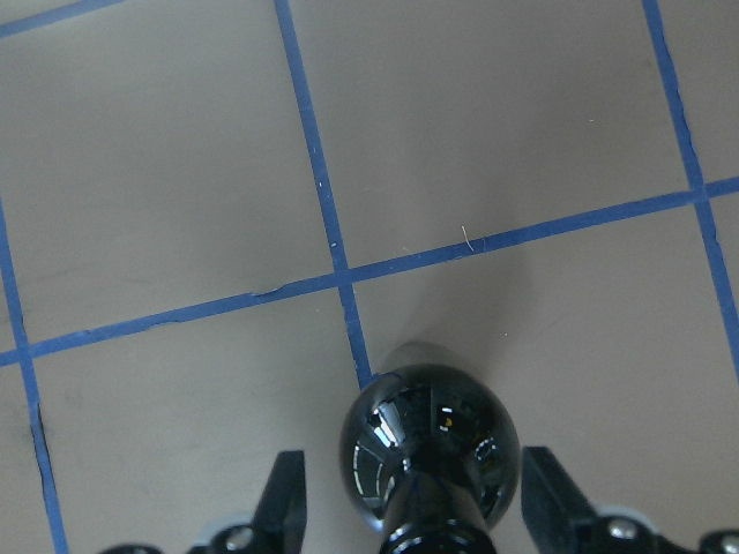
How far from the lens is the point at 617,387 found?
350 mm

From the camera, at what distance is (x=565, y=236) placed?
35.6 centimetres

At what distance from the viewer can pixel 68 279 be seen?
1.270 feet

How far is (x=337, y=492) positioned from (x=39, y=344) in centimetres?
24.1

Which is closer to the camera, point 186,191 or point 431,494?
point 431,494

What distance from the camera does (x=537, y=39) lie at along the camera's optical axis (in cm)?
36.2

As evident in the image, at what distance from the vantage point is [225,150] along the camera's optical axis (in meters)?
0.379

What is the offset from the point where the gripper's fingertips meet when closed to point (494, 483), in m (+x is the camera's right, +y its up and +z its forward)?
(0.033, -0.018, 0.038)

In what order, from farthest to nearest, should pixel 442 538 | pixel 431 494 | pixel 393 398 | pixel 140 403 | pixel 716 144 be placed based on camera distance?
pixel 140 403 > pixel 716 144 > pixel 393 398 > pixel 431 494 > pixel 442 538

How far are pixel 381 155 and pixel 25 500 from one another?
1.174 ft

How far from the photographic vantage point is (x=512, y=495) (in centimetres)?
20.4

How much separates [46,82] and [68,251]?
127 millimetres

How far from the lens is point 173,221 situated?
0.381m

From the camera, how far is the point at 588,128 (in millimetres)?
357

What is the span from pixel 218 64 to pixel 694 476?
0.427 meters

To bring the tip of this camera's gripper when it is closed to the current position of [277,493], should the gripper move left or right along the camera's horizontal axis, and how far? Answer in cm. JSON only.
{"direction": "left", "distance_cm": 3.5}

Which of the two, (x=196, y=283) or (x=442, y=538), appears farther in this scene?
(x=196, y=283)

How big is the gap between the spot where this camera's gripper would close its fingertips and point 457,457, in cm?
2.6

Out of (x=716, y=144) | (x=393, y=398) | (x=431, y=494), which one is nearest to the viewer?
(x=431, y=494)

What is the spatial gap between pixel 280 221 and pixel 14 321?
0.212 m

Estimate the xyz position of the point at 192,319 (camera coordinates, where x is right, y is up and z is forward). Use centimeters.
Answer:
(-13.0, -3.2, 37.8)

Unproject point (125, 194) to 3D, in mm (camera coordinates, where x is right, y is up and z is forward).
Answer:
(-181, 57, 385)

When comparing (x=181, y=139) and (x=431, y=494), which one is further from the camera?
(x=181, y=139)

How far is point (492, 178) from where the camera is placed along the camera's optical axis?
362 millimetres

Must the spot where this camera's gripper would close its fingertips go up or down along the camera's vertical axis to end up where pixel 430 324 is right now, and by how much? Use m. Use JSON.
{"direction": "up", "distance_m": 0.025}

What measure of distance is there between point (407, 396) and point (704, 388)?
246 mm

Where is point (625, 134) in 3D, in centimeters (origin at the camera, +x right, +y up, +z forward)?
(16.6, 9.3, 35.4)
